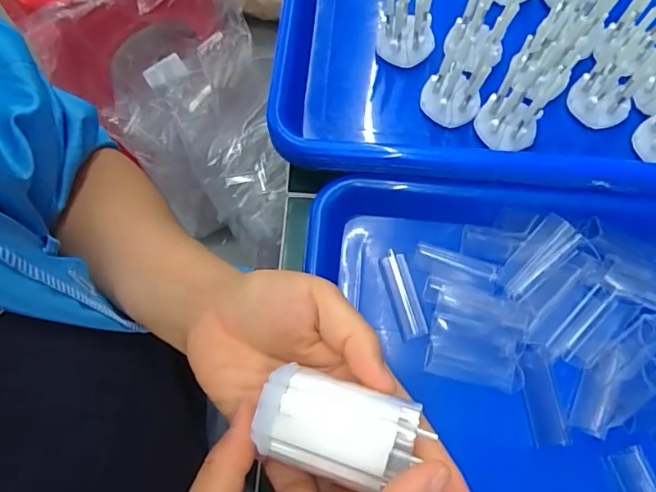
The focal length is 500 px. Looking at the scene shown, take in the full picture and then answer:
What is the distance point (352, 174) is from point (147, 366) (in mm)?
178

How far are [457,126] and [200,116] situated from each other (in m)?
0.59

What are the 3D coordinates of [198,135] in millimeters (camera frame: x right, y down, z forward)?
(-215, -184, 830)

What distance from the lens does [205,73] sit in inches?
31.83

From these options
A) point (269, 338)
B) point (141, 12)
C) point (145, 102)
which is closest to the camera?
point (269, 338)

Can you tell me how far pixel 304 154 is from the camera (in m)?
0.30

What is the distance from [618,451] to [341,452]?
0.19 m

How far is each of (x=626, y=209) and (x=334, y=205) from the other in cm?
18.2

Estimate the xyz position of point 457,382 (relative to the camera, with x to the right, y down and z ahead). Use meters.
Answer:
(0.076, 0.081, 0.294)

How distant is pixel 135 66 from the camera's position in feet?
2.72

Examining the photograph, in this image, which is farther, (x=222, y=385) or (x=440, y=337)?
(x=440, y=337)

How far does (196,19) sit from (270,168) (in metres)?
0.26

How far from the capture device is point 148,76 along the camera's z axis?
773 mm

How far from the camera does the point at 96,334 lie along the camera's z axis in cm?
27.0

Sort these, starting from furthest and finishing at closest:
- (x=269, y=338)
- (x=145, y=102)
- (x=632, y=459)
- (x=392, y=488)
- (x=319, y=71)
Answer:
(x=145, y=102)
(x=319, y=71)
(x=632, y=459)
(x=269, y=338)
(x=392, y=488)

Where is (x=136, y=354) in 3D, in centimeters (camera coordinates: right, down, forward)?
(-11.7, 6.7, 30.5)

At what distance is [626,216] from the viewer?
1.019 ft

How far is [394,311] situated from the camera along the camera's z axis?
1.016ft

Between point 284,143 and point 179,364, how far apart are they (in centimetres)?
17.9

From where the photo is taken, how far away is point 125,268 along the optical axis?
0.28 meters

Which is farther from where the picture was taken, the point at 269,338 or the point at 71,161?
the point at 71,161

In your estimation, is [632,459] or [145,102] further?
[145,102]

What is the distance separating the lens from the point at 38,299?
0.756 ft
